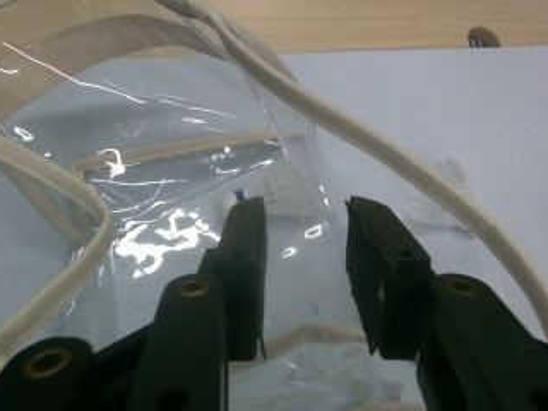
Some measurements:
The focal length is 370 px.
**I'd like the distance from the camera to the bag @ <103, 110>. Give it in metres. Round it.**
I'd say 0.30 metres.

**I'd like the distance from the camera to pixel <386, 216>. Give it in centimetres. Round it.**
Somewhere near 10 centimetres.

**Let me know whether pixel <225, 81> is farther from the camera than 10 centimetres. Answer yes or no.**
Yes

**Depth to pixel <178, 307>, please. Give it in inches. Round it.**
3 inches from the camera.

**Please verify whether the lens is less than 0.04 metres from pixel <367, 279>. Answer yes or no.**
No

